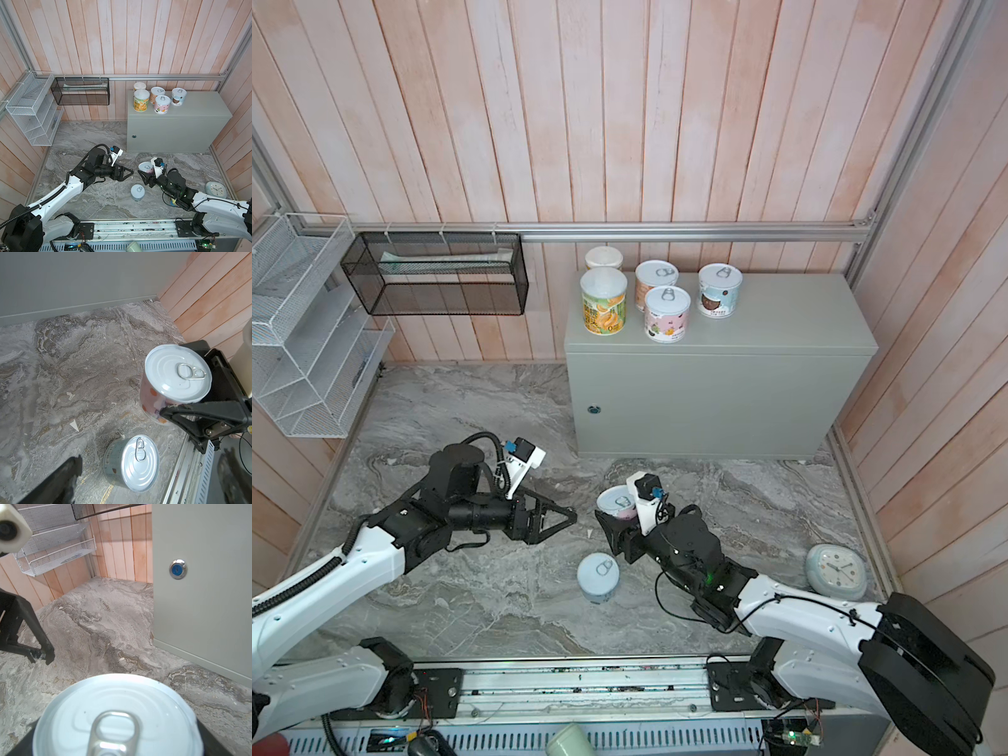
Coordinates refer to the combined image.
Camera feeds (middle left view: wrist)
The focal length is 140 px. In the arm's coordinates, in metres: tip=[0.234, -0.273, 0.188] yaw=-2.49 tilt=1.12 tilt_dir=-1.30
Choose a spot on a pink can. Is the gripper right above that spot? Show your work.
Pink can: pixel (176, 374)
Where the gripper would land: (75, 467)
Offset right in the image ≈ 0.039 m
Offset up in the image ≈ 0.079 m
Image right, in the arm's axes = (cos(yaw), sin(yaw)) = (cos(-2.49), sin(-2.49)) = (-0.795, -0.606)
Image up, in the arm's axes = (-sin(yaw), cos(yaw)) = (0.606, -0.795)
Move = offset right × image right + offset up × image up = 0.039 × (-0.795, -0.606) + 0.079 × (0.606, -0.795) = (0.017, -0.086) m
New position = tip + move = (0.234, -0.273) + (0.017, -0.086) = (0.251, -0.359) m
Length of the move = √(0.017² + (-0.086)²) = 0.088 m
Lined up (within 0.02 m)? 0.088 ≥ 0.02, so no
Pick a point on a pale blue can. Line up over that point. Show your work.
Pale blue can: pixel (135, 463)
Where the gripper would land: (75, 467)
Offset right in the image ≈ 0.069 m
Offset up in the image ≈ 0.004 m
Image right, in the arm's axes = (cos(yaw), sin(yaw)) = (cos(-2.49), sin(-2.49)) = (-0.795, -0.606)
Image up, in the arm's axes = (-sin(yaw), cos(yaw)) = (0.606, -0.795)
Move = offset right × image right + offset up × image up = 0.069 × (-0.795, -0.606) + 0.004 × (0.606, -0.795) = (-0.052, -0.045) m
New position = tip + move = (0.234, -0.273) + (-0.052, -0.045) = (0.182, -0.318) m
Length of the move = √((-0.052)² + (-0.045)²) = 0.069 m
Lined up before the move (within 0.02 m)? 0.069 ≥ 0.02, so no
